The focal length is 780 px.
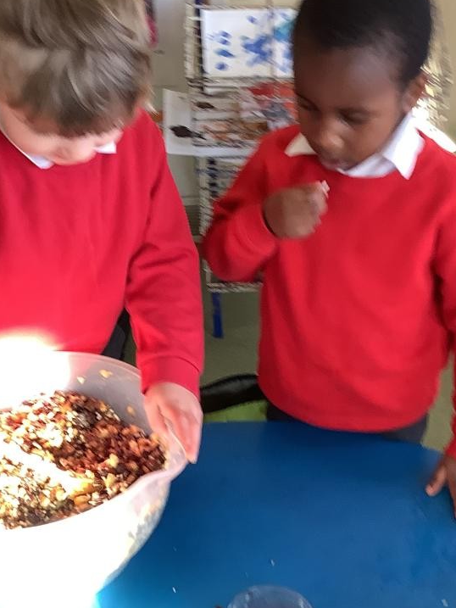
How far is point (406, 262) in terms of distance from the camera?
97cm

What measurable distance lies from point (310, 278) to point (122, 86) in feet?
1.30

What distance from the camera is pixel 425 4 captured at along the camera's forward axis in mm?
883

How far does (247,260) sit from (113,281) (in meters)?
0.18

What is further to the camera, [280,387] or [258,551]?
[280,387]

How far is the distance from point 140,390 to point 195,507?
0.16 metres

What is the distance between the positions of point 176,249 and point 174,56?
4.95 ft

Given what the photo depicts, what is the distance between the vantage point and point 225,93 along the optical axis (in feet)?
6.51

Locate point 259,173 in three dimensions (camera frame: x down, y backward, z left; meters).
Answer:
(-0.18, -1.08, -0.04)

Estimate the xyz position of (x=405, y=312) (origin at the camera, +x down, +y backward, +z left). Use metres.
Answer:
(0.01, -1.02, -0.24)

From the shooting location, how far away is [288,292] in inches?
42.2

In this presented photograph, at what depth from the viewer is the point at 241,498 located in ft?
2.95

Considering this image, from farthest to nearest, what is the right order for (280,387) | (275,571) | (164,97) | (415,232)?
(164,97)
(280,387)
(415,232)
(275,571)

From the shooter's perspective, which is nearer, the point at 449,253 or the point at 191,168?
the point at 449,253

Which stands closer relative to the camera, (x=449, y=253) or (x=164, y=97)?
(x=449, y=253)

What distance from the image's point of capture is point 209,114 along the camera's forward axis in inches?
77.4

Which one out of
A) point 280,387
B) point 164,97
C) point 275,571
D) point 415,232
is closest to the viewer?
point 275,571

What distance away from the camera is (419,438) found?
3.98ft

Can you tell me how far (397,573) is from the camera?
31.5 inches

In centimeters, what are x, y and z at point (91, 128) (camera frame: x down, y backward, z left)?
(-17, -78, 13)

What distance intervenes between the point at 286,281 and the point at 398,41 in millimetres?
347

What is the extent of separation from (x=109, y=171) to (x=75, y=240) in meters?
0.09

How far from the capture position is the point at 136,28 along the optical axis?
76 centimetres
